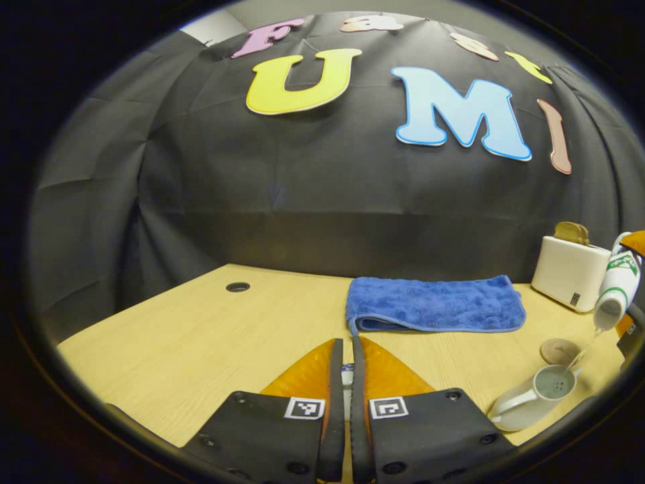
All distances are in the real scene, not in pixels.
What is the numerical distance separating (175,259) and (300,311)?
1.844 feet

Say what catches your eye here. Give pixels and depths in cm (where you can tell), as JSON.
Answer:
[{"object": "teapot", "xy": [534, 396]}, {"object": "bottle", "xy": [615, 289]}, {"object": "wooden table", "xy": [195, 336], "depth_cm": 28.7}, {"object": "lid", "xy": [347, 376]}, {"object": "coaster", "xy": [558, 349]}, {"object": "white toaster", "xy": [570, 269]}]

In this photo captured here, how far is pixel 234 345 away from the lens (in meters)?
0.281

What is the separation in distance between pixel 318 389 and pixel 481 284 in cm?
52.1

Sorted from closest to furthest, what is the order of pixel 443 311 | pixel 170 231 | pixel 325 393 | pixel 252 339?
1. pixel 325 393
2. pixel 252 339
3. pixel 443 311
4. pixel 170 231

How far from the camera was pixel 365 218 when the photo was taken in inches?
21.43

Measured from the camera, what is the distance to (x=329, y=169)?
1.779 ft

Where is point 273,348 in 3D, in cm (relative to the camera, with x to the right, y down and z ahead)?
(-7.9, 17.9, 28.4)

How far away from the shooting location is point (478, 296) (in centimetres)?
35.1

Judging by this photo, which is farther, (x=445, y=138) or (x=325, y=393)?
(x=445, y=138)

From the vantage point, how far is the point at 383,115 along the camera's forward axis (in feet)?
1.543

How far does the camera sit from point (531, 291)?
38.5 centimetres

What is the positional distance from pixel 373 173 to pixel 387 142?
10.3 cm

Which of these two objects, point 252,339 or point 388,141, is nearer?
point 252,339

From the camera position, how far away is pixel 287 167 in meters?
0.565

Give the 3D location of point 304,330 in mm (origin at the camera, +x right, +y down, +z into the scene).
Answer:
(-35, 169, 341)

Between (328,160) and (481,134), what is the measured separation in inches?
17.13

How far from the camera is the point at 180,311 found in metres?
0.361
